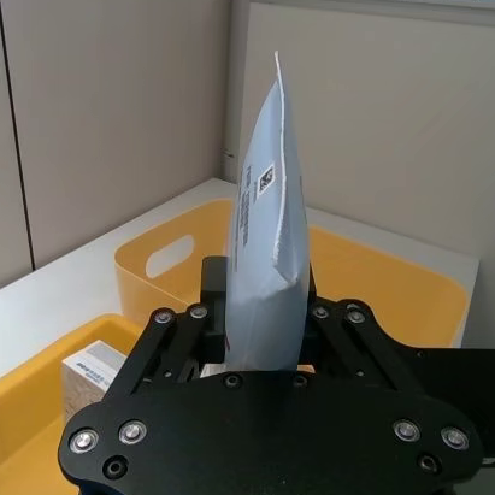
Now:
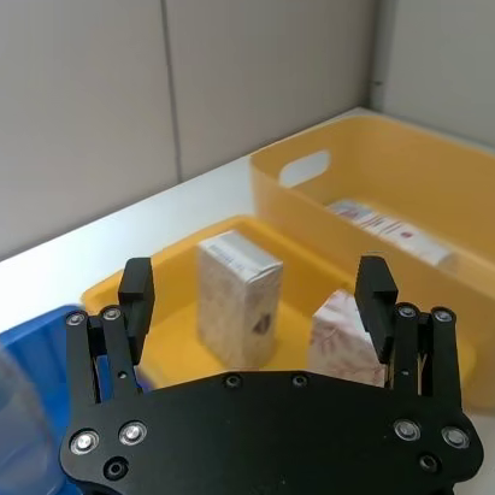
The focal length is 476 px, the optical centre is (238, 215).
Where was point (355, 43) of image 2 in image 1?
[208, 120]
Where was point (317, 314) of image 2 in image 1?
hidden
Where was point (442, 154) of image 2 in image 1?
hidden
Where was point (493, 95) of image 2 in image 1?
[331, 170]
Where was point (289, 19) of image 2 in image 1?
[145, 100]
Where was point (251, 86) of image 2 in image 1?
[108, 164]
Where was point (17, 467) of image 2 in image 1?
out of view
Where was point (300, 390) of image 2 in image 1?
on the gripper
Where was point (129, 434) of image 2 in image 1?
on the gripper
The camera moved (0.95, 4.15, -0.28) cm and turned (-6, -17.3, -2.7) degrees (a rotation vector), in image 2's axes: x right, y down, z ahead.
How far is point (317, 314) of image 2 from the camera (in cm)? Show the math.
Same point in image 1: hidden, so can't triangulate
Depth ~ 30.1 cm
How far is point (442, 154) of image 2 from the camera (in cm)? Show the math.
Same point in image 1: hidden, so can't triangulate
Depth ~ 51.3 cm
